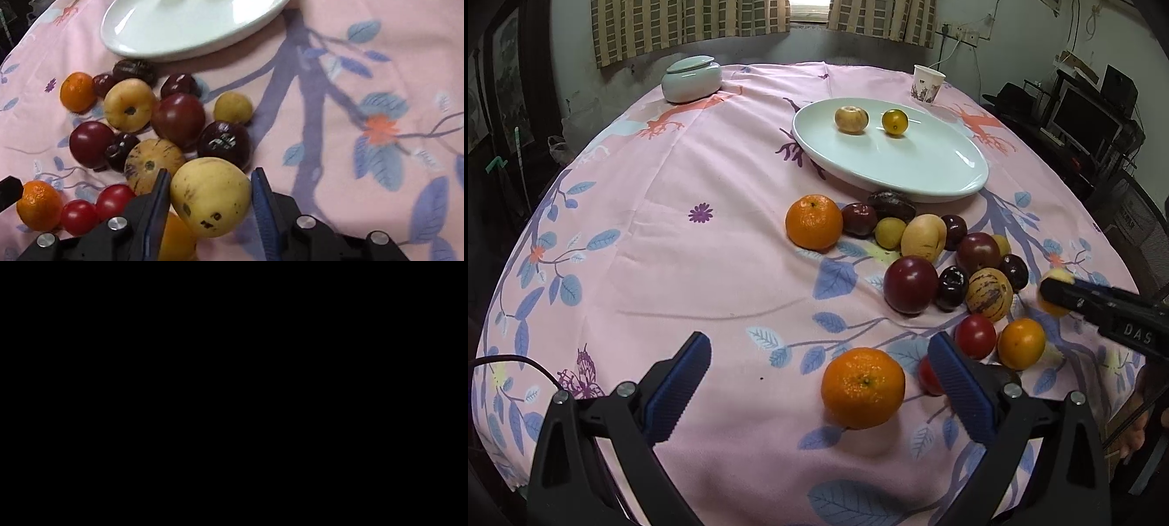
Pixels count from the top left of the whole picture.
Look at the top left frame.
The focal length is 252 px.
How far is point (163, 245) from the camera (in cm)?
12.0
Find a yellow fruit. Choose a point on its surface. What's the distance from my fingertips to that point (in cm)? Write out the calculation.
Where the fingertips would meet: pixel (215, 181), depth ~ 12.9 cm
Yellow fruit: pixel (211, 195), depth ~ 10.0 cm
Ahead = object depth - fingertip depth = 10.0 - 12.9 = -2.9 cm
Right of the fingertips ~ -0.2 cm
Down from the fingertips ~ -0.2 cm
Distance = sqrt(ahead**2 + right**2 + down**2) = sqrt((-2.9)**2 + (-0.2)**2 + (-0.2)**2) = 2.9 cm
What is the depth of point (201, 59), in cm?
24.7
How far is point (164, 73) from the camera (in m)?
0.248
